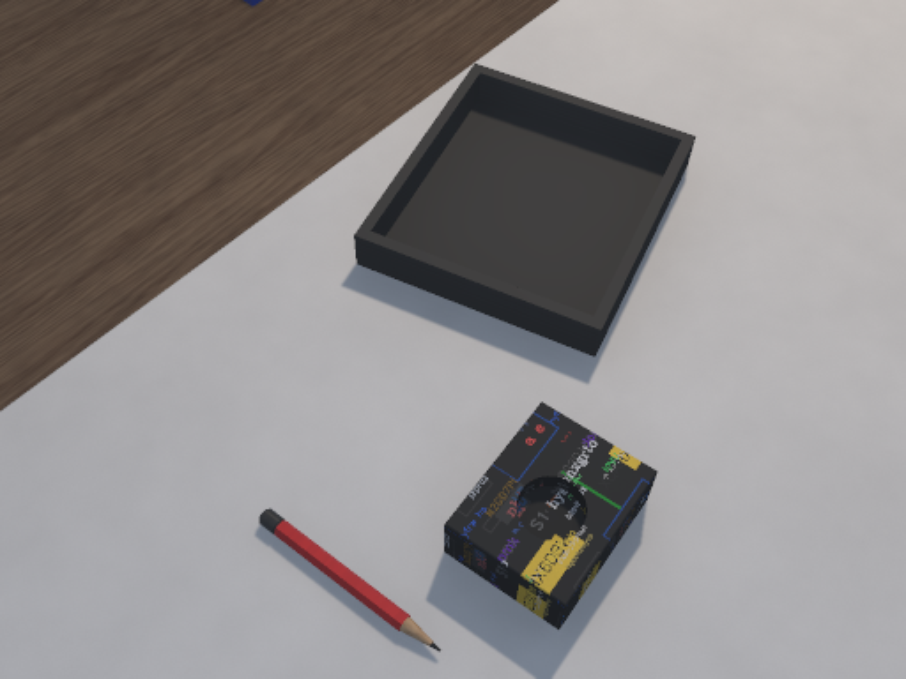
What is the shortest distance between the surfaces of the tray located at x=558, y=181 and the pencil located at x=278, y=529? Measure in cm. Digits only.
13.0
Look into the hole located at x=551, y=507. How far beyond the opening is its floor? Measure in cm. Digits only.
0.9
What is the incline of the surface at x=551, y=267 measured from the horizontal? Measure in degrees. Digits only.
0
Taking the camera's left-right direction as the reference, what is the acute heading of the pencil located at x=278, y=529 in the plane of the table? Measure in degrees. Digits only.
38
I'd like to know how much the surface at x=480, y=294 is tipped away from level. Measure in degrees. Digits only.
89
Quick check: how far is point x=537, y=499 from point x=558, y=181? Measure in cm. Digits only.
18.7
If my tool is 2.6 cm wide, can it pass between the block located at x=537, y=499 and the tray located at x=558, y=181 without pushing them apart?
yes
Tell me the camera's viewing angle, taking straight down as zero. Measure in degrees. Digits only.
35
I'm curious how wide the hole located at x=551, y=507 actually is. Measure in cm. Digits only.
2.7
